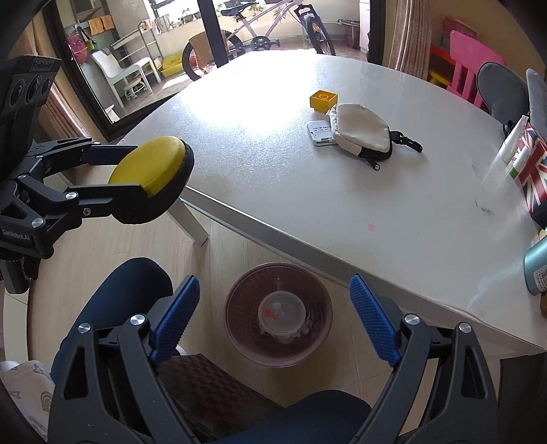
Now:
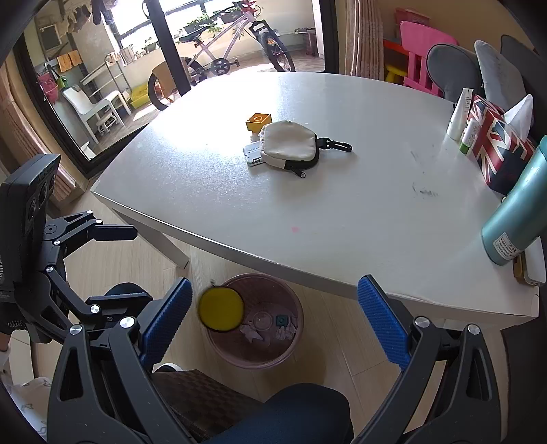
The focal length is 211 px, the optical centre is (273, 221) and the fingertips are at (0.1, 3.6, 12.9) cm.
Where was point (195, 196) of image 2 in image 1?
[248, 169]
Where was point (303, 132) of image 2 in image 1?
[376, 121]
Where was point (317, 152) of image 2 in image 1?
[391, 145]
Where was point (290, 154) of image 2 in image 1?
[366, 142]
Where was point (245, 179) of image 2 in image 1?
[311, 159]
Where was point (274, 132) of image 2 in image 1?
[347, 114]
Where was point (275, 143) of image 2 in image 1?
[348, 126]
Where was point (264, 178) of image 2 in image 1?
[334, 162]
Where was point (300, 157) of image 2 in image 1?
[376, 147]
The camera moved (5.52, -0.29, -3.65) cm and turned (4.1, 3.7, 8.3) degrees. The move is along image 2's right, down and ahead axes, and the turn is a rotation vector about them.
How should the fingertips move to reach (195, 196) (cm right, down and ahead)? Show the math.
Match in image 1: (248, 169)
Lens distortion: too large to triangulate
Depth: about 27.0 cm
Right of the camera: about -10.5 cm
Down from the camera: about -3.4 cm
From the fingertips = (right, down, depth) - fingertips = (-10.5, -3.4, 27.0) - (0.1, 3.6, 12.9) = (-10.6, -7.0, 14.1) cm
Would closing now pinch that exact spot? no
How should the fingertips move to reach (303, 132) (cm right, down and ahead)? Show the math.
Match in image 1: (376, 121)
Lens distortion: too large to triangulate
Depth: about 27.3 cm
Right of the camera: about 4.2 cm
Down from the camera: about -12.4 cm
From the fingertips = (right, down, depth) - fingertips = (4.2, -12.4, 27.3) - (0.1, 3.6, 12.9) = (4.1, -16.0, 14.4) cm
Would closing now pinch that exact spot? no
